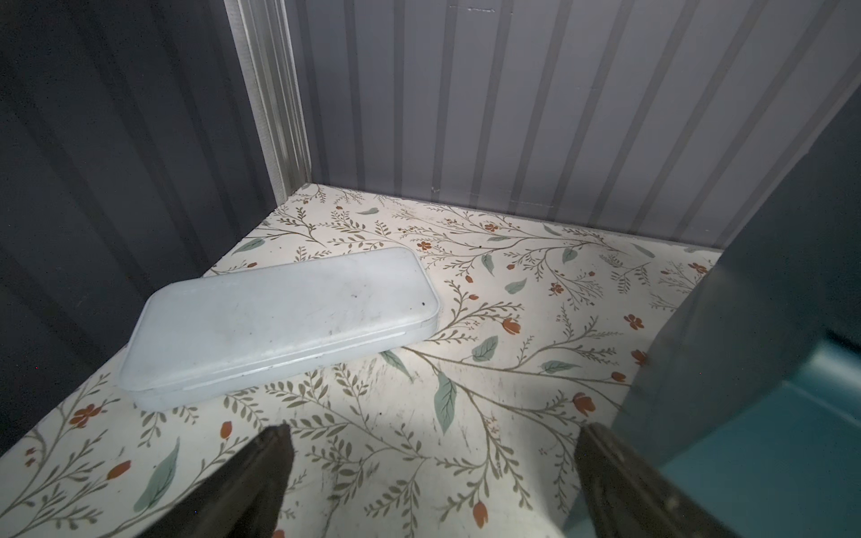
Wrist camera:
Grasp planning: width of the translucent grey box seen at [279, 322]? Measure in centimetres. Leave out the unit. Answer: 8.7
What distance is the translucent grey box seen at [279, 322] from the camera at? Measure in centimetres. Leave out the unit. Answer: 20.8
